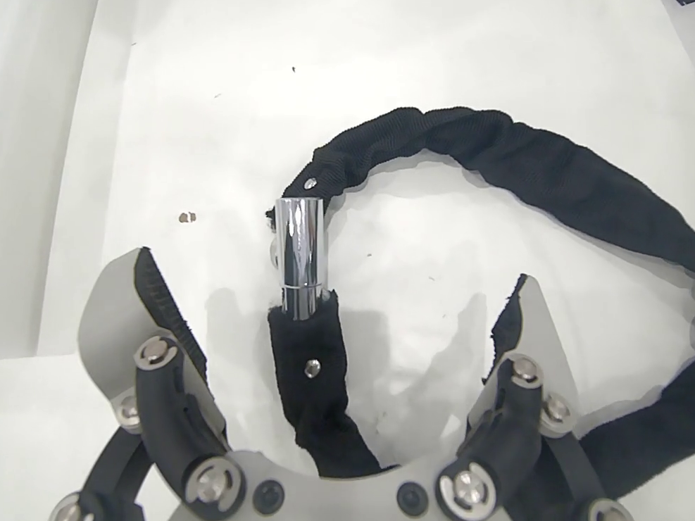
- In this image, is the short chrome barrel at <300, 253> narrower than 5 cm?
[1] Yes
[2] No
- [1]
